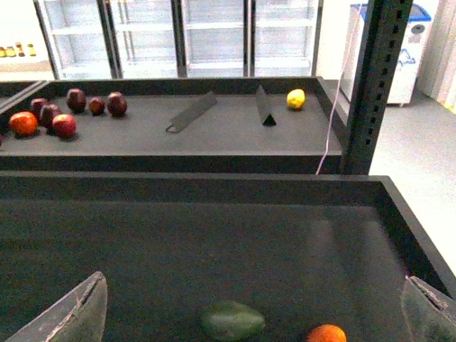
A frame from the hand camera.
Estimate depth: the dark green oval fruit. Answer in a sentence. It's about 52.5 centimetres away.
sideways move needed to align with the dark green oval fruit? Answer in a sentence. That's 0.2 centimetres to the left.
